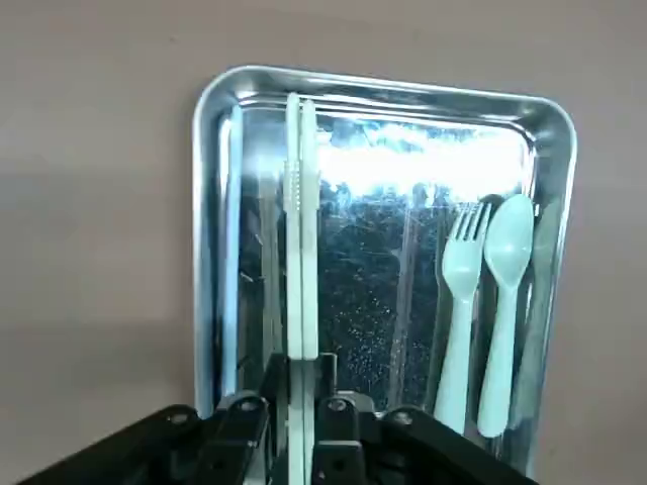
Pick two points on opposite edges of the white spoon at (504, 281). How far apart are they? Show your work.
Real size ~ 14.6 cm
Endpoints: (494, 436), (511, 196)
Size in the image = sqrt((511 - 494)**2 + (436 - 196)**2) = 241 px
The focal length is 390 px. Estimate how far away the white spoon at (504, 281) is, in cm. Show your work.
Distance = focal length * real size / size in the image = 390 * 14.6 / 241 = 23.6 cm
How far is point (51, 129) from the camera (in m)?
0.177
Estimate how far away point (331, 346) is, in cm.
21.7
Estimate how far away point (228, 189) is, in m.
0.195
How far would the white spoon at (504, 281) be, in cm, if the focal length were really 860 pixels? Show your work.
Distance = focal length * real size / size in the image = 860 * 14.6 / 241 = 52.1 cm
